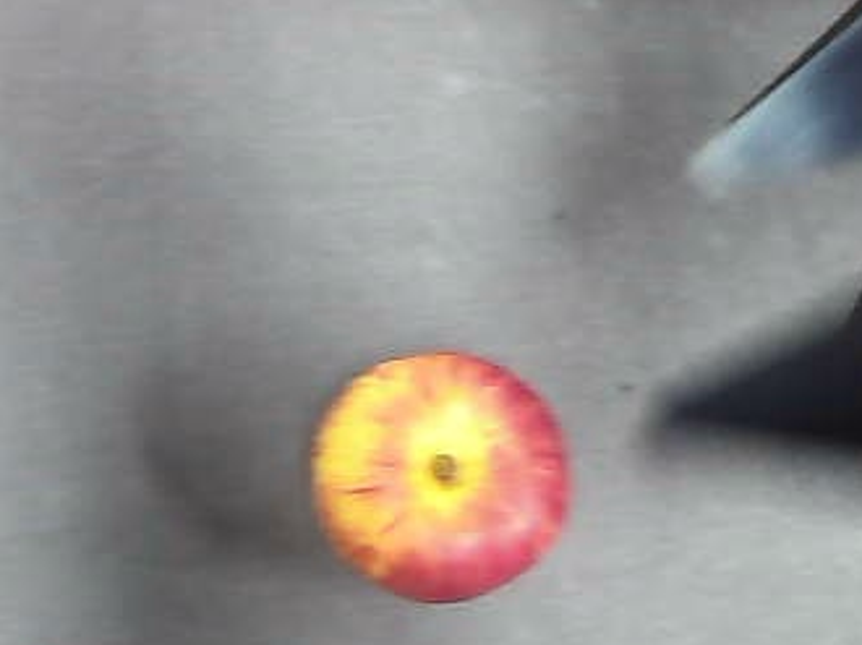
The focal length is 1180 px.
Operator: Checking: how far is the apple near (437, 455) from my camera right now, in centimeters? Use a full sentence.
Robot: Looking through the camera, the apple near (437, 455) is about 31.6 cm away.
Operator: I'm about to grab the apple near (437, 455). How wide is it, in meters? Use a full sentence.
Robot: The real-world width of the apple near (437, 455) is close to 0.070 m.
